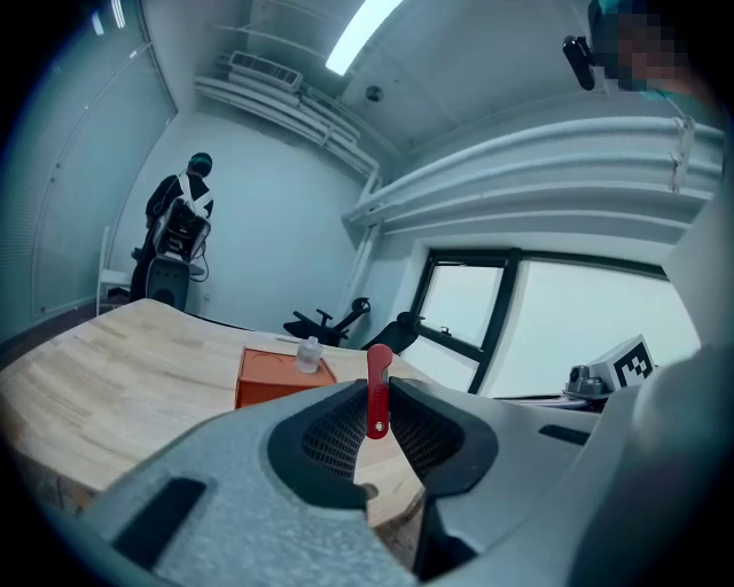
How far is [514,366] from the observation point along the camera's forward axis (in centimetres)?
99.5

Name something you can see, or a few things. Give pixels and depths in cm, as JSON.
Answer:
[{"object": "box", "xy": [279, 376], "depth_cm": 36.1}]

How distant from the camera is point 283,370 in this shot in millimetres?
393

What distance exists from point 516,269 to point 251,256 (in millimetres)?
2693

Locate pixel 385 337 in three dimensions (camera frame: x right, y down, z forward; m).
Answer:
(0.131, 0.395, 1.527)

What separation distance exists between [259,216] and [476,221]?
233.8 centimetres

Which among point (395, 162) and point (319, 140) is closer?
point (319, 140)

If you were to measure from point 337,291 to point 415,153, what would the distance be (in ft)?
7.63

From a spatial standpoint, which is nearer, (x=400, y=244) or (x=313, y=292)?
(x=400, y=244)

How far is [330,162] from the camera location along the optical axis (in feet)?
7.01

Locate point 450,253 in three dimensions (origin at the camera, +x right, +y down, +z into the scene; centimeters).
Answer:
(81.9, -41.6, 169.2)

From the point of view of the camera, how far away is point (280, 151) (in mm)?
1762

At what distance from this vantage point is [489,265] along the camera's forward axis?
1.33 meters

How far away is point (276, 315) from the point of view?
6.968 feet

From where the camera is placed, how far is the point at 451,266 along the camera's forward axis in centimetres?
169.9

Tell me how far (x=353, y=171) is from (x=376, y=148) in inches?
20.11

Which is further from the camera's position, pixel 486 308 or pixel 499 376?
pixel 486 308

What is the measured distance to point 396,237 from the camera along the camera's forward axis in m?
2.10
